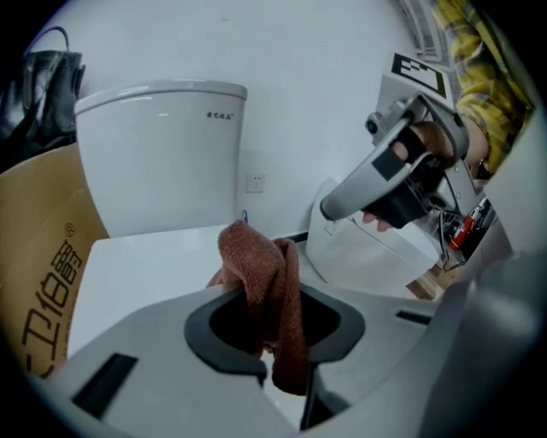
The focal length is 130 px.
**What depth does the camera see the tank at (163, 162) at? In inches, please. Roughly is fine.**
about 7 in

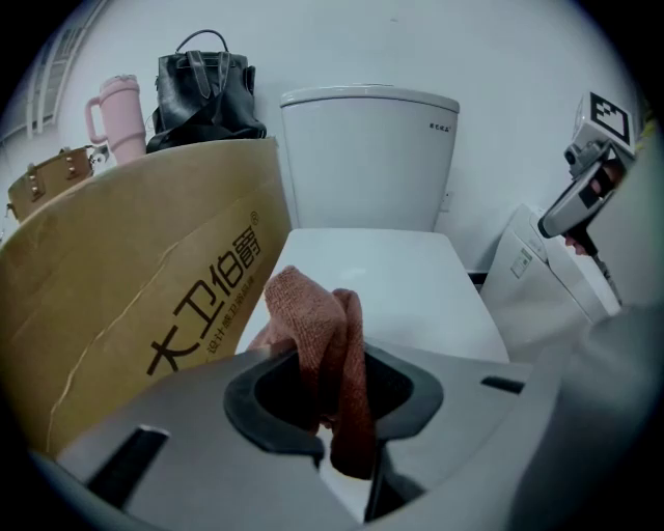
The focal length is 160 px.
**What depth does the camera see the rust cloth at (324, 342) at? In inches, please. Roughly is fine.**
about 3 in

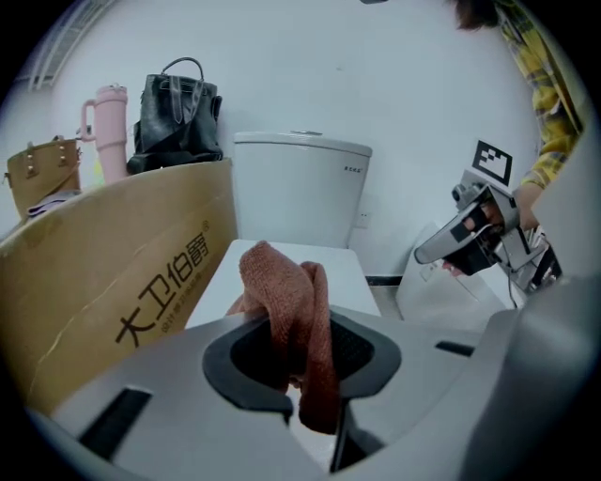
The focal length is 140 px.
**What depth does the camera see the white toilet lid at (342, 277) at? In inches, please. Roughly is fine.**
about 13 in

